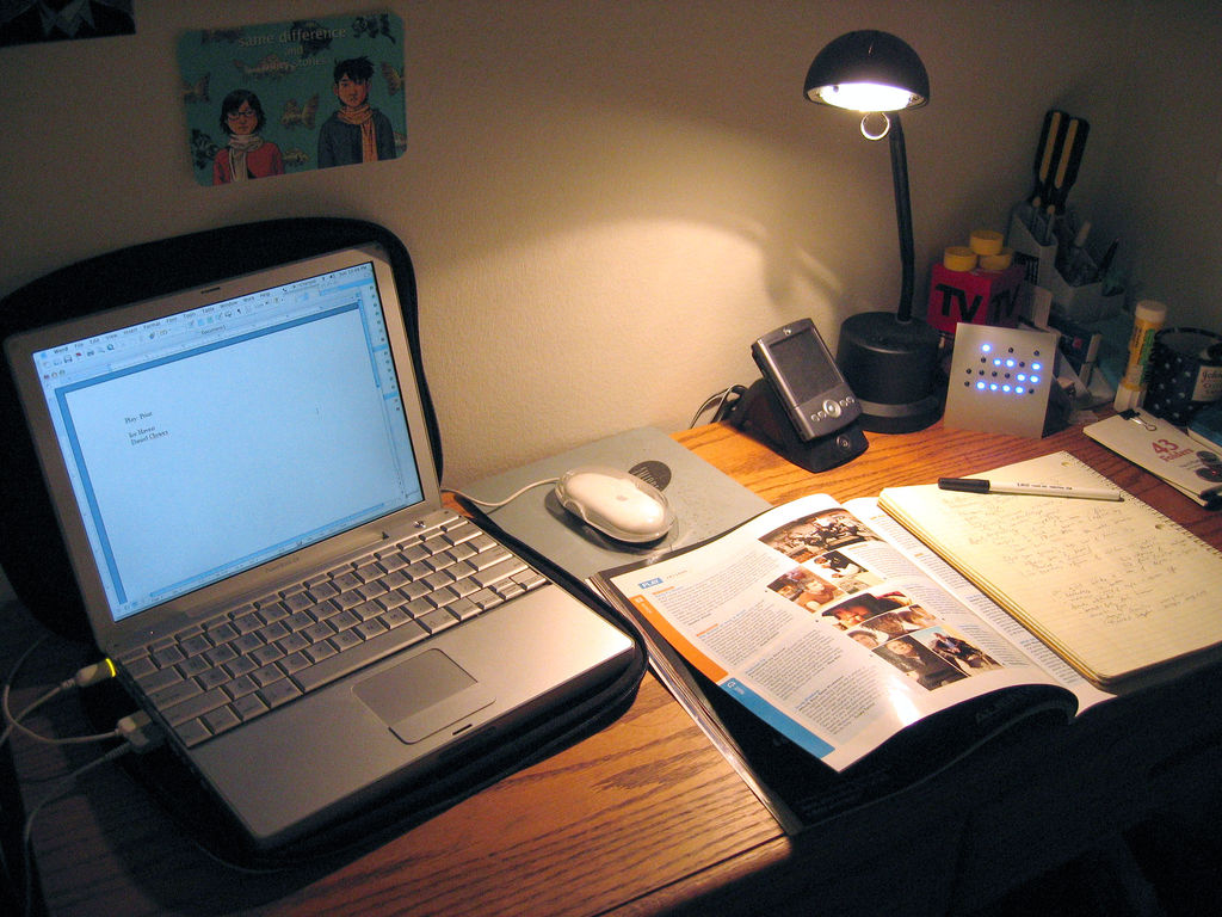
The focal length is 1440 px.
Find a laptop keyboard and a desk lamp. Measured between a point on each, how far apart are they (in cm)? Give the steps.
Laptop keyboard: at (325, 625), depth: about 91.9 cm
Desk lamp: at (883, 336), depth: about 118.9 cm
Difference in the image plane: about 45.7 cm
Depth difference = 118.9 - 91.9 = 27.0 cm
Distance = sqrt(difference in the image plane^2 + depth difference^2) = sqrt(45.7^2 + 27.0^2) = 53.1 cm
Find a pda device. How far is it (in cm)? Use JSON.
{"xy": [806, 379], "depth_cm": 114.9}
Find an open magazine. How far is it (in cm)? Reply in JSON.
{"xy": [837, 653], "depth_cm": 91.2}
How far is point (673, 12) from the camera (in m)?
1.045
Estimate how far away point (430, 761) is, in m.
0.849
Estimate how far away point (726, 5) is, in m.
1.063
